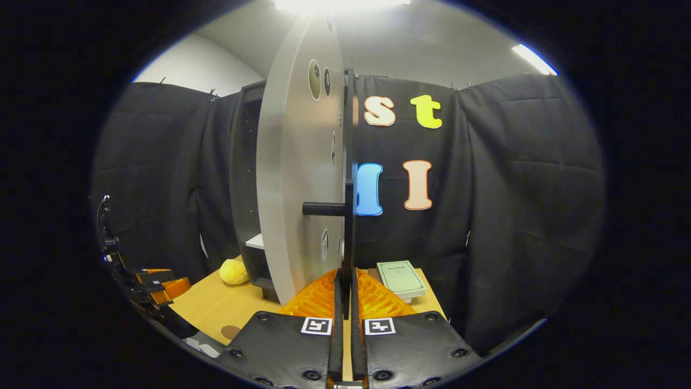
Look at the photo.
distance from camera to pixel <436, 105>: 85 cm
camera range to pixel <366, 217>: 90 cm
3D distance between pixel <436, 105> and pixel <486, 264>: 109 cm
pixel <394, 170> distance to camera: 89 cm
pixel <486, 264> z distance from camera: 58 cm
